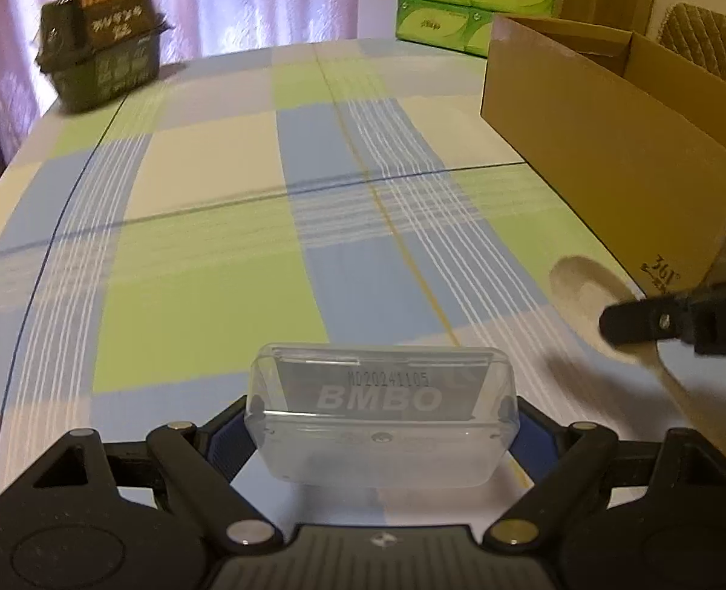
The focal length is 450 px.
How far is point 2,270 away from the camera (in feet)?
0.960

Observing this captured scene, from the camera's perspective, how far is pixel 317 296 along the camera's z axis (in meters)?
0.279

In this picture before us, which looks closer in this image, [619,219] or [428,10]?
[619,219]

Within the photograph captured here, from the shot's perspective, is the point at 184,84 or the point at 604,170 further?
the point at 184,84

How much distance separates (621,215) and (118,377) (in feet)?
1.150

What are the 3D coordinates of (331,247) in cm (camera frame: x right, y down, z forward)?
(-2.2, -3.3, 31.0)

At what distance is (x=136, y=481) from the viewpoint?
89 mm

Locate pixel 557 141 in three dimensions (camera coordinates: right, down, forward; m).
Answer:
(0.163, -0.130, 0.341)

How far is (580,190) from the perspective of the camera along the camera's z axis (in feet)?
1.076

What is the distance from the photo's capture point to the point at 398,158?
0.394 meters

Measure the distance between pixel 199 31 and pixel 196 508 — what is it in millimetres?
1563

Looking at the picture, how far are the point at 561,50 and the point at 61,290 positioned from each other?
425 millimetres

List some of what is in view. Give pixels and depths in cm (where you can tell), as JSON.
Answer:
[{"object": "spoon", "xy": [584, 285], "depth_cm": 18.9}, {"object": "open cardboard box", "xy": [622, 149], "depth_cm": 26.6}, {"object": "dark green lidded tub", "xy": [103, 52], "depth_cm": 44.8}, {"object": "clear plastic case", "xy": [382, 413]}]

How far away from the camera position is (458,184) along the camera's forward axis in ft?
1.211

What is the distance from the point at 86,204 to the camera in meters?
0.350

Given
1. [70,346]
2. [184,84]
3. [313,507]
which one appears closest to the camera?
[313,507]

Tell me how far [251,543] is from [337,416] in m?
0.062

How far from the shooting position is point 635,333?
166 mm
